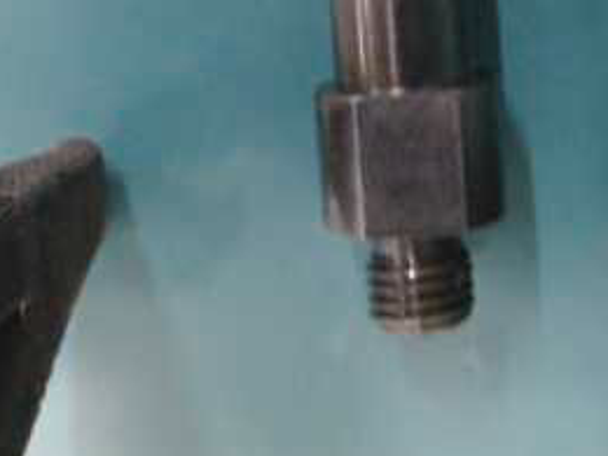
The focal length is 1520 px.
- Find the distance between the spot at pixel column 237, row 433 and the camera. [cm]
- Approximately 18.6 cm.
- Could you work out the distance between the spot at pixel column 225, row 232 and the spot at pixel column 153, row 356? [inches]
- Approximately 0.7 in.
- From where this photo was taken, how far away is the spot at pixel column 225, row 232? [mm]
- Approximately 178 mm.
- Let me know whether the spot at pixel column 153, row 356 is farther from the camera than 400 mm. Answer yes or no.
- No.
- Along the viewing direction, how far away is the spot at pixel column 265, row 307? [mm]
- Approximately 181 mm.
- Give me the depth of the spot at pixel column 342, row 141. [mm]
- Approximately 158 mm.
